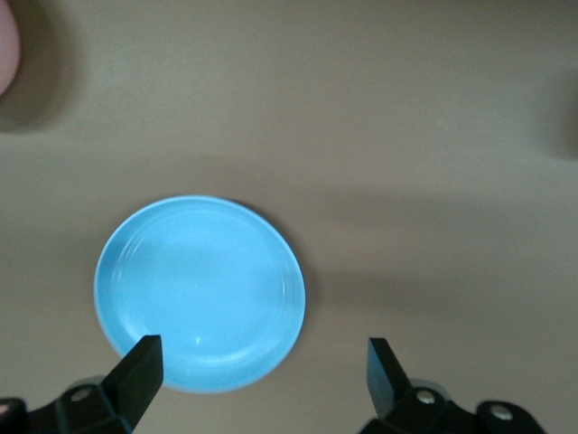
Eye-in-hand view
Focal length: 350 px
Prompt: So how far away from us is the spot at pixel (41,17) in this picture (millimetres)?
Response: 299

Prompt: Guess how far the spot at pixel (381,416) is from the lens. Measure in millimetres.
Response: 126

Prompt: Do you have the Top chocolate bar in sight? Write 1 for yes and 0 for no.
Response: 0

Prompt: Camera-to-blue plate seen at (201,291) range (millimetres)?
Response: 349

